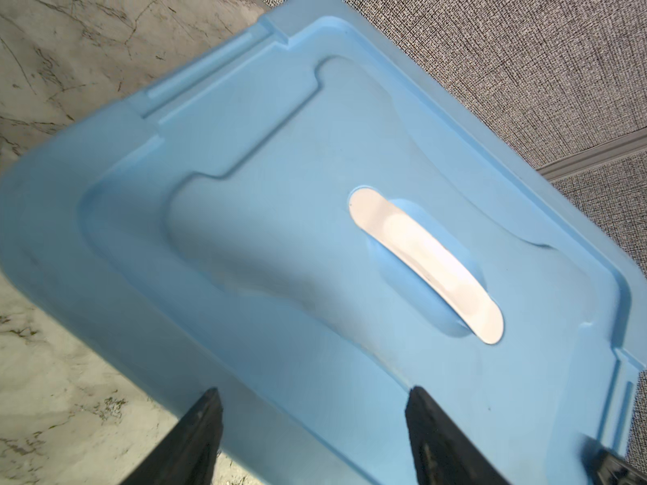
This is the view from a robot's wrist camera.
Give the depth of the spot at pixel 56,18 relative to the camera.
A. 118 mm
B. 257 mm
B. 257 mm
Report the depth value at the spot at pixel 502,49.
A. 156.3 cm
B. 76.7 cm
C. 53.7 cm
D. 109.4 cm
C. 53.7 cm
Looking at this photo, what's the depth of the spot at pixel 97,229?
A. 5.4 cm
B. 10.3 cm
B. 10.3 cm
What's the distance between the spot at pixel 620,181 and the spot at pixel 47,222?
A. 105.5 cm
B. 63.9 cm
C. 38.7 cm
A. 105.5 cm
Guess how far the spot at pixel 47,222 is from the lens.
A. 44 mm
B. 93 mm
B. 93 mm
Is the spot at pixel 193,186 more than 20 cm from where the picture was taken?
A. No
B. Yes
A. No
